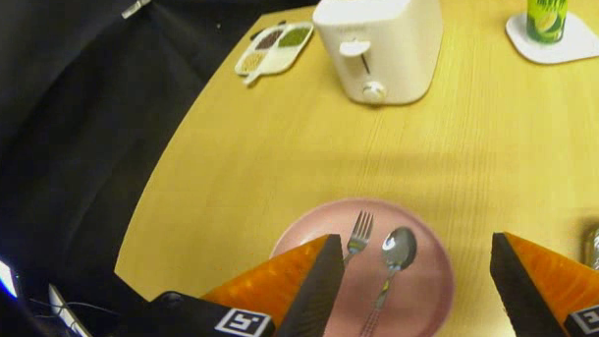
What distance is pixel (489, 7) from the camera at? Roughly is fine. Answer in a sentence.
The camera sees pixel (489, 7) at a depth of 458mm.
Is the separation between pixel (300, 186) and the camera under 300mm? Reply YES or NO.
NO
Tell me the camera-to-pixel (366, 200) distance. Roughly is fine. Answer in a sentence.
Relative to the camera, pixel (366, 200) sits at a depth of 342mm.
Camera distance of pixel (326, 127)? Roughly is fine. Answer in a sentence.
From where the picture was taken, pixel (326, 127) is about 464mm away.
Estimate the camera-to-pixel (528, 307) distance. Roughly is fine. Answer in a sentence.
The camera sees pixel (528, 307) at a depth of 80mm.
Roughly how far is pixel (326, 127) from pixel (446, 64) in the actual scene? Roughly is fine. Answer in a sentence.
The distance from pixel (326, 127) to pixel (446, 64) is 215mm.
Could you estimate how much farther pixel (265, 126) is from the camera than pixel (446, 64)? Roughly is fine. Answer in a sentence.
The distance from the camera to pixel (265, 126) exceeds that to pixel (446, 64) by 101mm.
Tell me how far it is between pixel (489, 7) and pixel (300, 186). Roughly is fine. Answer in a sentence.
The distance of pixel (489, 7) from pixel (300, 186) is about 510mm.
